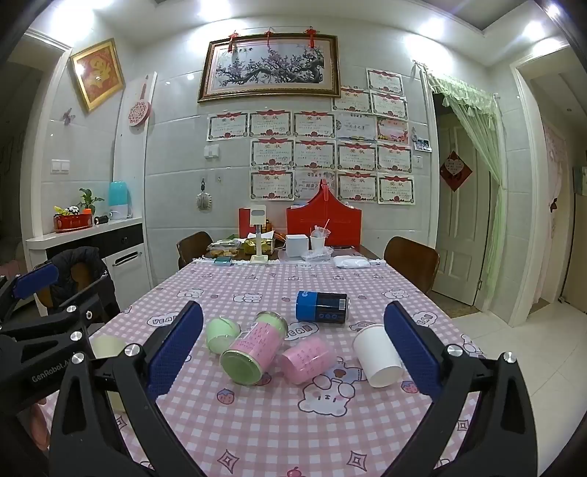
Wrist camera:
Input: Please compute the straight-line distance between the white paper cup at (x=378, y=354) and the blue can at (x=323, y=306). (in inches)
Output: In the real scene, the white paper cup at (x=378, y=354) and the blue can at (x=323, y=306) are separated by 7.3 in, point to point.
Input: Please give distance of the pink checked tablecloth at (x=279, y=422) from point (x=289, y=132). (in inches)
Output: Point (x=289, y=132) lies at a distance from the pink checked tablecloth at (x=279, y=422) of about 56.7 in.
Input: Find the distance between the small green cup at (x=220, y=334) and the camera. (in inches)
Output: The depth of the small green cup at (x=220, y=334) is 13.7 in.
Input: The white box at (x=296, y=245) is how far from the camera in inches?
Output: The estimated depth of the white box at (x=296, y=245) from the camera is 40.8 in.
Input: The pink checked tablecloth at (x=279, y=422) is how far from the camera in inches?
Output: The depth at the pink checked tablecloth at (x=279, y=422) is 8.7 in.
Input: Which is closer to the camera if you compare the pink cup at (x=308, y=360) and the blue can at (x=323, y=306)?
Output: From the camera's viewpoint, the closer of the pink cup at (x=308, y=360) and the blue can at (x=323, y=306) is the pink cup.
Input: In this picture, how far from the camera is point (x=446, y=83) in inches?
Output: The depth at point (x=446, y=83) is 46.6 in.
